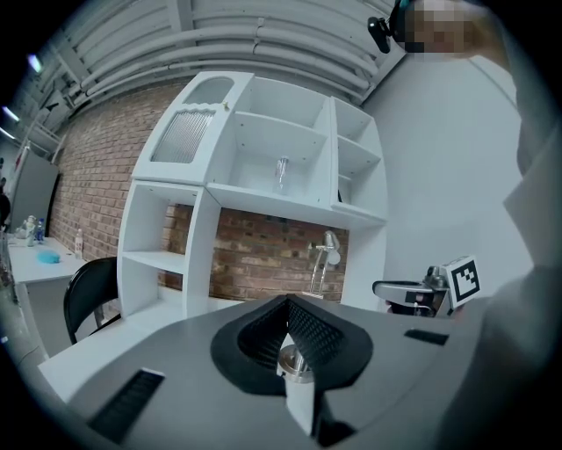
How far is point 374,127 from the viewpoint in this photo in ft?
1.762

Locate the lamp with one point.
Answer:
[325,263]

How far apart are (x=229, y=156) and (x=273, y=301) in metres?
0.595

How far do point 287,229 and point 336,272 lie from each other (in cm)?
39.6

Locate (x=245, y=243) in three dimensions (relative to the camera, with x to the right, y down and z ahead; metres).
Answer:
(-0.189, 0.087, 0.650)

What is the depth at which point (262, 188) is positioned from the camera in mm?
631

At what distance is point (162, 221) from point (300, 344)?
69.0cm

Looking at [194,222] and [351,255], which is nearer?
[194,222]

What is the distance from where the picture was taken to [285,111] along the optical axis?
24.78 inches

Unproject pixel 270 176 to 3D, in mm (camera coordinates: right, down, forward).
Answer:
(-62, -257, 647)

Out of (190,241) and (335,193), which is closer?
(190,241)

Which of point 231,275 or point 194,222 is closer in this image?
point 194,222

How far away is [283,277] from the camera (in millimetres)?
672

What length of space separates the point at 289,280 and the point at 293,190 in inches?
18.76

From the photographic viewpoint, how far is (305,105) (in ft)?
1.881

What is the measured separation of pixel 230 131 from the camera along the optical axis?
434 mm

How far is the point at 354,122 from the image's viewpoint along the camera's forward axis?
60.8 centimetres

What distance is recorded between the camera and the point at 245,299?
2.025 feet
